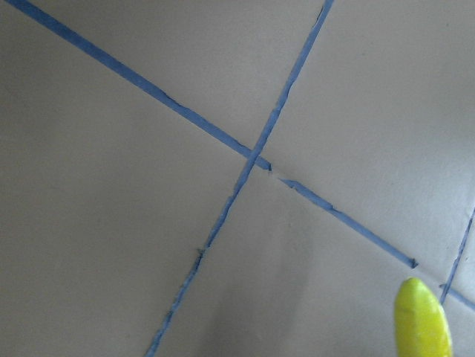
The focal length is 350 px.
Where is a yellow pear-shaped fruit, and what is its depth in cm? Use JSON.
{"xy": [423, 334], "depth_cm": 28.6}
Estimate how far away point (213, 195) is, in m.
0.34
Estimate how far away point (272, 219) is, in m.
0.38
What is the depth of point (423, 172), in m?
0.48
